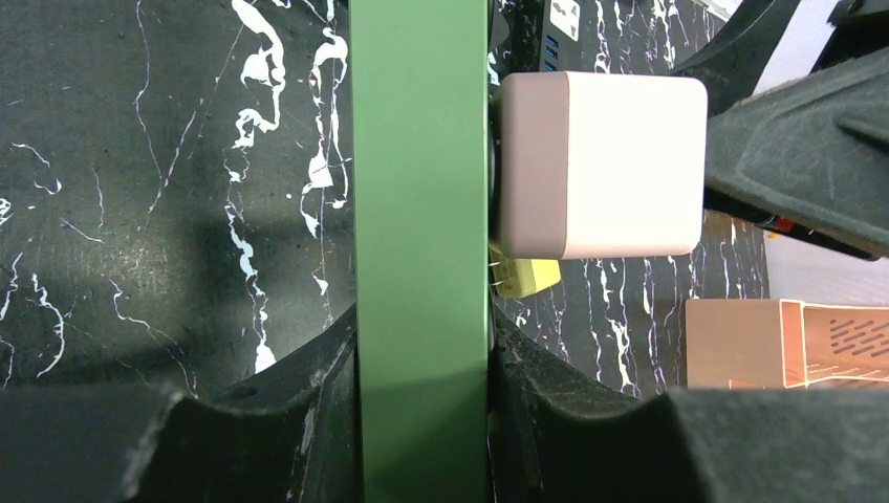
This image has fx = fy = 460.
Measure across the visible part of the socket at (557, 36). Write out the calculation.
True size ≈ 5.6 cm
Opposite edges: (512, 36), (582, 36)
Apparent size = 582 − 512 = 70 px
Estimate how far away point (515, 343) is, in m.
0.105
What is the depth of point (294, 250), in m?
0.241
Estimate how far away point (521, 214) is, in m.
0.097
